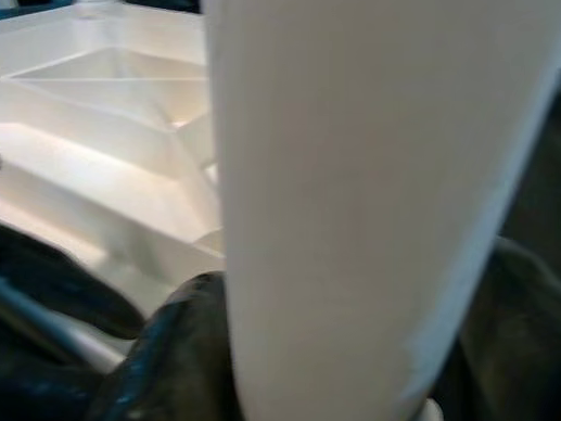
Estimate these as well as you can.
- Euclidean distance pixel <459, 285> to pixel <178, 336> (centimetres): 4.0
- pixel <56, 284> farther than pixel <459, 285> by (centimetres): 10.2
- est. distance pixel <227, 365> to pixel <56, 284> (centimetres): 12.1
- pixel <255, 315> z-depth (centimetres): 6.0
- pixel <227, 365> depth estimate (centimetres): 6.4
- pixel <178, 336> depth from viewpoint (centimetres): 6.3
